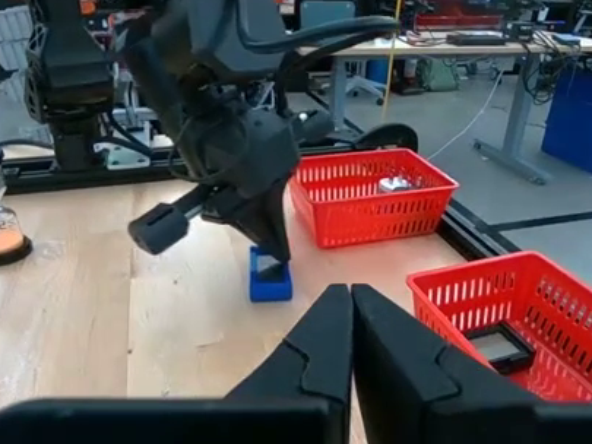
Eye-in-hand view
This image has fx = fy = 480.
The nearer to the camera, of the spot at pixel x=591, y=279 and the table located at x=190, y=322, is the table located at x=190, y=322.
As the crow flies, the spot at pixel x=37, y=196 to the table located at x=190, y=322 is 313 millimeters.
Out of the spot at pixel x=276, y=314 and the spot at pixel x=398, y=253, closest to the camera is the spot at pixel x=276, y=314.
Between the spot at pixel x=181, y=345 and the spot at pixel x=481, y=143, the one lying at greater depth is the spot at pixel x=481, y=143.
The distance between the lens and the spot at pixel x=37, y=196 is 556 millimeters.
In this image, the depth of the spot at pixel x=0, y=396 is roughly 298 millimeters.
